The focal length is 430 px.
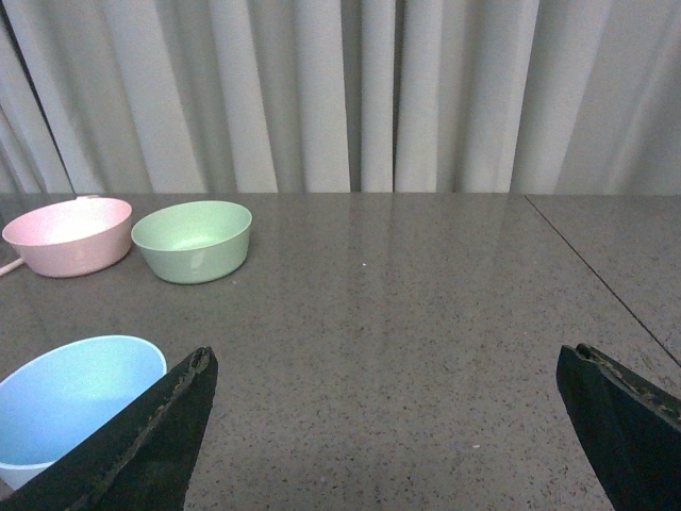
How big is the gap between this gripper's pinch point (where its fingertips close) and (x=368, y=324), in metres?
0.26

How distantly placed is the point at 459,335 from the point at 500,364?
1.60 inches

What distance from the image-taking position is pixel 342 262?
0.45m

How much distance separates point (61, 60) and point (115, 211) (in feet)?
0.80

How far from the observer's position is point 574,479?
0.766ft

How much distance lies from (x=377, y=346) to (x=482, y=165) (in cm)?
37.7

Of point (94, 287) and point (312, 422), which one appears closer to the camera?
point (312, 422)

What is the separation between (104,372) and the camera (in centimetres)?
23.1

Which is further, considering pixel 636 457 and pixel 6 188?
pixel 6 188

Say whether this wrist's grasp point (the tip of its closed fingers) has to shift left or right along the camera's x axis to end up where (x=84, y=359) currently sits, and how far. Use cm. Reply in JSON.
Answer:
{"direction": "left", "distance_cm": 14.6}

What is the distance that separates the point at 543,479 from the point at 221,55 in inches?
21.55

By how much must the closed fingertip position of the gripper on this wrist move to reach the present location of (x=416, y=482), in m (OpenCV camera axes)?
(0.034, 0.101, 0.134)

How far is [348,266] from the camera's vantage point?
438 mm

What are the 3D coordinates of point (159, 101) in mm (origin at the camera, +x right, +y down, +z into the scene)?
(-242, -211, 559)

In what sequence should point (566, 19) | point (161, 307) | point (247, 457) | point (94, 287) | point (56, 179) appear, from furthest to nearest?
1. point (56, 179)
2. point (566, 19)
3. point (94, 287)
4. point (161, 307)
5. point (247, 457)

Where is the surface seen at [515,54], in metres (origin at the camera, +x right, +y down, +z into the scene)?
(0.212, -0.250, 0.510)

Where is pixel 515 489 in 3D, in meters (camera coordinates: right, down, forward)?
(0.095, 0.125, 0.229)

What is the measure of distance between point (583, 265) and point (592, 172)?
0.27 meters

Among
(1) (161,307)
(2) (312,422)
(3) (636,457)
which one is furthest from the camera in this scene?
(1) (161,307)

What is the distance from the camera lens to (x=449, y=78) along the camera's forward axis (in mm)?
550

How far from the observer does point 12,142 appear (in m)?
0.59

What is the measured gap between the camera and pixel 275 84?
0.57m

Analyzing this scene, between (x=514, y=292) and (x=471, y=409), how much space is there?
0.516 ft

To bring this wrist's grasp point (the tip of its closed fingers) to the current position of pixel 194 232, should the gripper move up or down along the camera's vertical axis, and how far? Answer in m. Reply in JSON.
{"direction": "up", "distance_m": 0.054}

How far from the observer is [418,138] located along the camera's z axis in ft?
1.89

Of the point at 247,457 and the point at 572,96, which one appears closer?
the point at 247,457

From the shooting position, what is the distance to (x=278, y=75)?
0.56m
